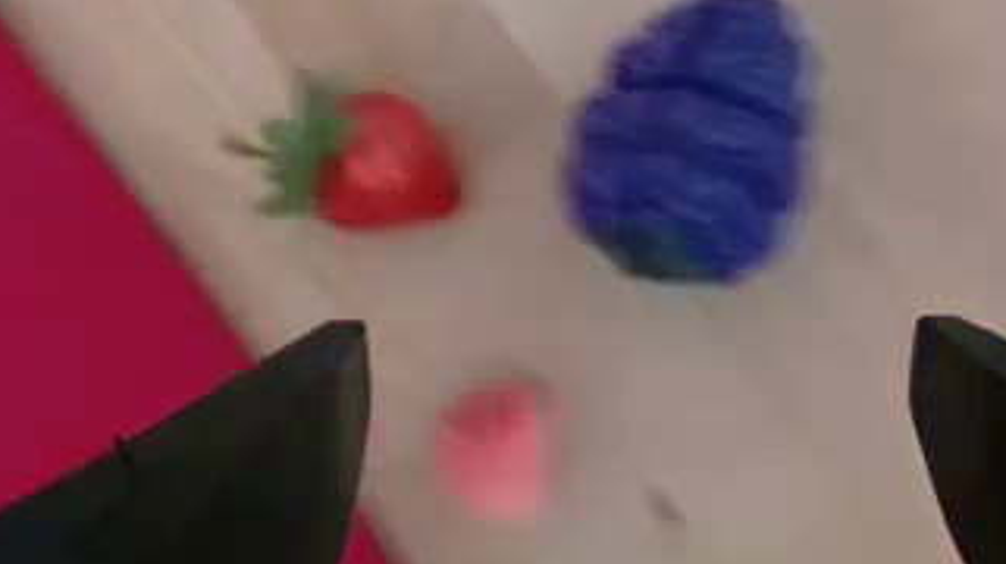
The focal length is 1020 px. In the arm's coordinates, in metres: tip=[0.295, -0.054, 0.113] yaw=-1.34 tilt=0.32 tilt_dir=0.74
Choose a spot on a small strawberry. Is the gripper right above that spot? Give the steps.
Small strawberry: at (358, 161)
Going straight down, the gripper lands at: (666, 245)
Gap right in the image: about -0.064 m
Gap up in the image: about 0.015 m
Image right, in the arm's axes = (cos(yaw), sin(yaw)) = (cos(-1.34), sin(-1.34)) = (0.229, -0.973)
Image up, in the arm's axes = (-sin(yaw), cos(yaw)) = (0.973, 0.229)
Move = gap right * image right + gap up * image up = -0.064 * (0.229, -0.973) + 0.015 * (0.973, 0.229) = (0.000, 0.066) m
Goal = tip + move = (0.295, -0.054) + (0.000, 0.066) = (0.295, 0.012) m
Length of the move = sqrt(0.000^2 + 0.066^2) = 0.066 m
Lined up (within 0.02 m)? 0.066 >= 0.02, so no
